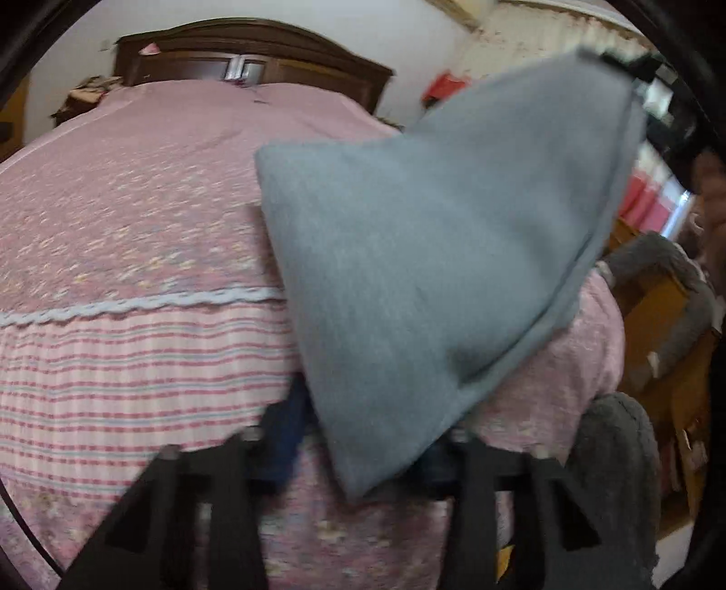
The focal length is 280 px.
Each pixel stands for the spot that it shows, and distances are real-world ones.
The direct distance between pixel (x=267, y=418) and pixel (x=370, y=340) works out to 44 millimetres.
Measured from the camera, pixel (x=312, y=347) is 96 millimetres away.
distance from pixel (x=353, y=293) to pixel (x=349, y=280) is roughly 5 millimetres
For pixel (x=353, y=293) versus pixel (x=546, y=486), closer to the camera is pixel (x=546, y=486).
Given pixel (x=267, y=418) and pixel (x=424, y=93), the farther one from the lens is pixel (x=424, y=93).
